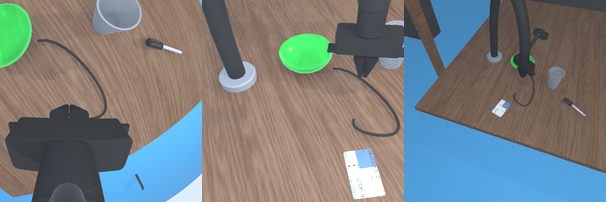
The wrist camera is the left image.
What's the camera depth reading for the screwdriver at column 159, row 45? ~264 millimetres
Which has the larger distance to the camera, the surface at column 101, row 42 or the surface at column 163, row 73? The surface at column 163, row 73
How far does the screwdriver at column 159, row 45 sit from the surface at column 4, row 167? ~551 millimetres
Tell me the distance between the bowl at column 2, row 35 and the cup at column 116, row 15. ~241 millimetres
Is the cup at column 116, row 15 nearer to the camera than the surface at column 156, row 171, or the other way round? The cup at column 116, row 15
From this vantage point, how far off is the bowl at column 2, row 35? ~190 millimetres
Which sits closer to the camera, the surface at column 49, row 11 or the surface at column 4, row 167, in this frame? The surface at column 49, row 11
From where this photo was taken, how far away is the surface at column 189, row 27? ~296 millimetres
